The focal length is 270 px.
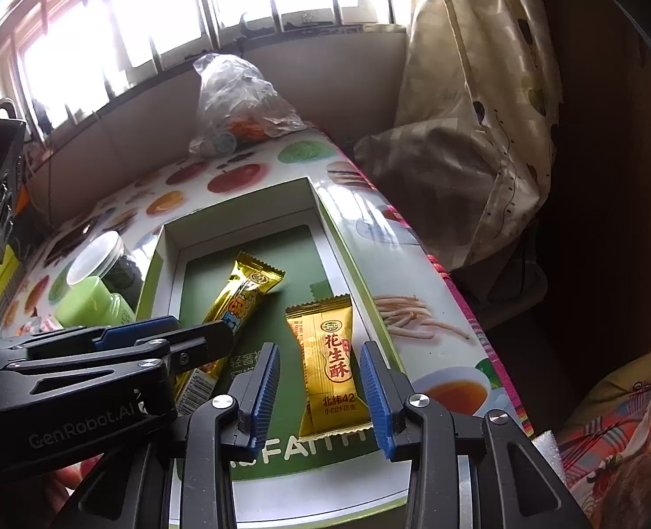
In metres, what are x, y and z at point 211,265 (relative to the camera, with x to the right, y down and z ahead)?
(-0.099, 0.000, 0.222)

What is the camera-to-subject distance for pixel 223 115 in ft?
1.316

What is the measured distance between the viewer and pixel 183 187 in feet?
1.258

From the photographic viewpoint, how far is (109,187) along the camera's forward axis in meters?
0.507

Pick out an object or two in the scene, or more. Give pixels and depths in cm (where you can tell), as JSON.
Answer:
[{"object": "green bottle", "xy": [95, 306], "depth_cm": 13.5}, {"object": "shallow box", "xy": [240, 215], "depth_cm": 24.2}, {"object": "clear-lidded jar", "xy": [103, 257]}, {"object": "long gold snack bar", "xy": [240, 301], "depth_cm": 16.2}, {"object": "shorter gold peanut-candy packet", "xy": [330, 363], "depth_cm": 12.5}, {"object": "plastic bag", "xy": [240, 103], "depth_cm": 38.0}]

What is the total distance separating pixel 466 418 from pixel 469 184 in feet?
1.573

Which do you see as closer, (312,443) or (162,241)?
(312,443)

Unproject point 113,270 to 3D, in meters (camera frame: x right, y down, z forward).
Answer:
(-0.178, 0.002, 0.178)

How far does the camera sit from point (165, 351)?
0.082m

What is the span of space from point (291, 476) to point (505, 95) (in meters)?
0.578

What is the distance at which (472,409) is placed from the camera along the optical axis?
0.111 meters

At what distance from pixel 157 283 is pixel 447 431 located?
21.6 centimetres

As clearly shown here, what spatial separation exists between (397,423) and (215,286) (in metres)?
0.176

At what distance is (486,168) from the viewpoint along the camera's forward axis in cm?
42.9

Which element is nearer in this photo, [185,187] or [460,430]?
[460,430]

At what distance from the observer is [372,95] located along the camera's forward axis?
1.812 feet

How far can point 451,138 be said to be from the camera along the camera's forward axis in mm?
439

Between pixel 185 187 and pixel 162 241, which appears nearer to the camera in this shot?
pixel 162 241
